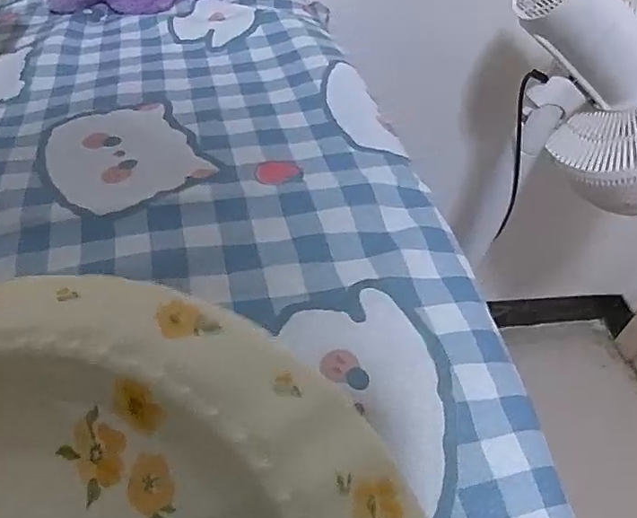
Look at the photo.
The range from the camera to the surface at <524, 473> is 17 centimetres.
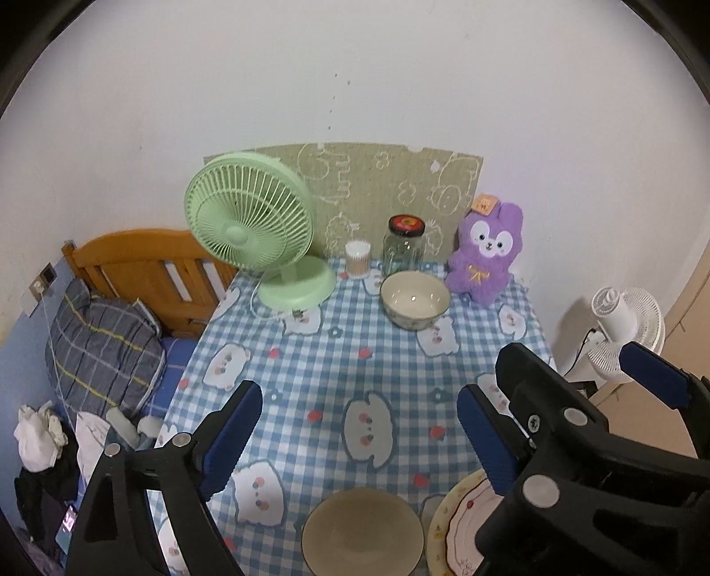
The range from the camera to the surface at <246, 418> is 10 centimetres.
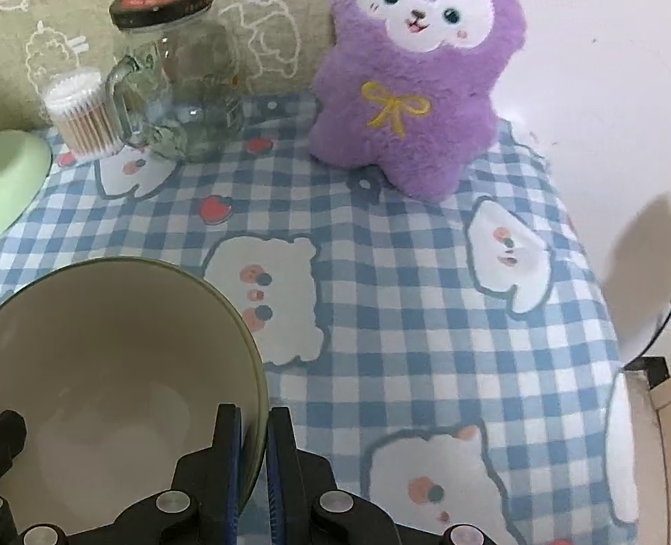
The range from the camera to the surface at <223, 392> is 14 centimetres.
